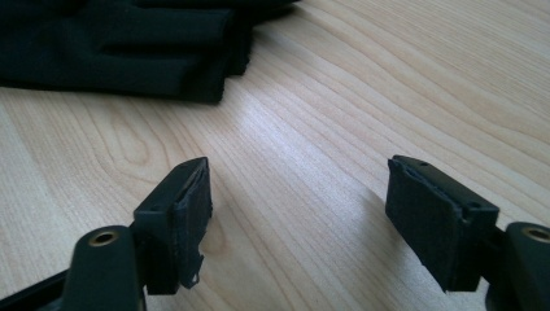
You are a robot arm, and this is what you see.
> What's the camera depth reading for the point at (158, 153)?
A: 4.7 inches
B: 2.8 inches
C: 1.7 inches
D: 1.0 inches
A
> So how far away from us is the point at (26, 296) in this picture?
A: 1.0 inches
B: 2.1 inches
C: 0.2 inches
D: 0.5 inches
B
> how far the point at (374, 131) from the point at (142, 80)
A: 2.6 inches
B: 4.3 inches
B
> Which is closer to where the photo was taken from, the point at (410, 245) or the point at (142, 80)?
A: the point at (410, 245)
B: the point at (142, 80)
A
